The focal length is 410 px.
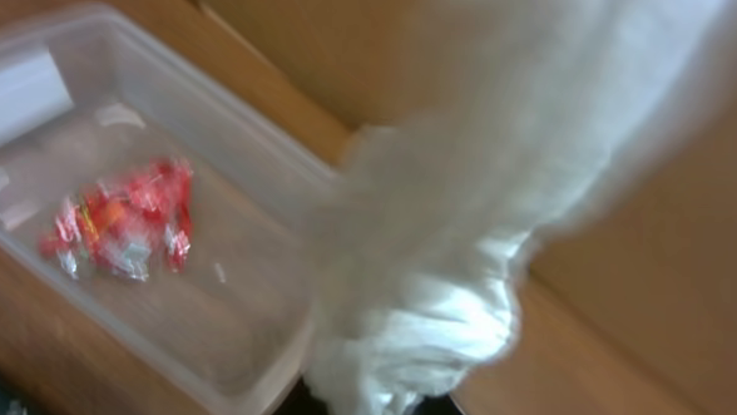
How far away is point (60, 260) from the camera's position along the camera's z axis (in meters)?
0.330

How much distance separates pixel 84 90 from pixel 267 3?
20.3cm

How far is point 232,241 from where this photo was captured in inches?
15.14

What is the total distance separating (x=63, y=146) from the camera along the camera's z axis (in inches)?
14.84

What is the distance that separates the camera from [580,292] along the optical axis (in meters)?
0.465

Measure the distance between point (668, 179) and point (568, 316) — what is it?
0.677ft

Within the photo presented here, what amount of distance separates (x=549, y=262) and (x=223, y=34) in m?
0.482

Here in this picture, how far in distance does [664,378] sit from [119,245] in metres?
0.602

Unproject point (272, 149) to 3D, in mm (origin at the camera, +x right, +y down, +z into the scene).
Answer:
(-83, -50, 354)

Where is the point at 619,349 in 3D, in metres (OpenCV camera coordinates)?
(0.296, 0.167, 0.472)

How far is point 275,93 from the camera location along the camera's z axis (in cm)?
49.2

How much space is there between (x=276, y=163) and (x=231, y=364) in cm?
17.4

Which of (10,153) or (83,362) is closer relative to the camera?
(83,362)

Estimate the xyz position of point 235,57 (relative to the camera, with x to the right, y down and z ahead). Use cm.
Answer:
(-16.4, -18.5, 50.0)

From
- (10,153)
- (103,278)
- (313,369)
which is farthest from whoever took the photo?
(10,153)

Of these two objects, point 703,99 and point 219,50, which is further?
point 219,50

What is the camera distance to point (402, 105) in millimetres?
428

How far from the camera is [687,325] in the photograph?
1.361ft

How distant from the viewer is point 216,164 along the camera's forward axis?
41.4 centimetres

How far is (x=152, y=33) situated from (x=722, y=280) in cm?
64.9

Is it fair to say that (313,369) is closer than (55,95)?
Yes

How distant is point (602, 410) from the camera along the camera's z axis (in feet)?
1.397

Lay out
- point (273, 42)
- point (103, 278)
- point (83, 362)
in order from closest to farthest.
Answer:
point (83, 362) → point (103, 278) → point (273, 42)
